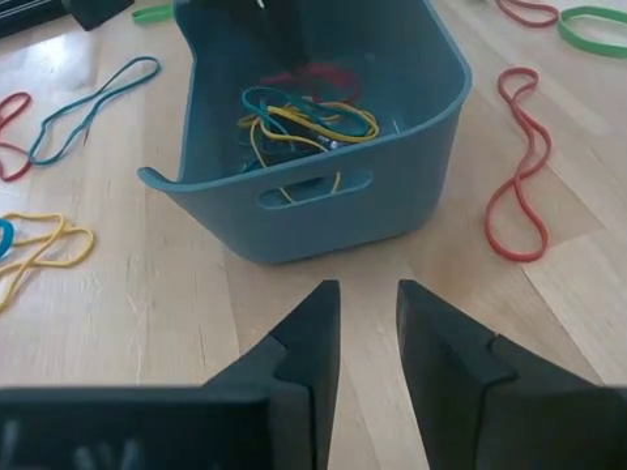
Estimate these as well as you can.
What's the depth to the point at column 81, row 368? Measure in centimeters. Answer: That's 22.0 cm.
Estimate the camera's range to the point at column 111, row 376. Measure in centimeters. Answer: I'd estimate 21.3 cm.
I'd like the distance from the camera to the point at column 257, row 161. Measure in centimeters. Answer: The camera is 27.7 cm from the point at column 257, row 161.
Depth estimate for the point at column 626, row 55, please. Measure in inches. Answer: The depth is 10.2 in.
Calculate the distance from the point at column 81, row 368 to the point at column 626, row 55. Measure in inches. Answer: It's about 14.6 in.
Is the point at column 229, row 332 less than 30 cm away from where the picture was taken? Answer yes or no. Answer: Yes.
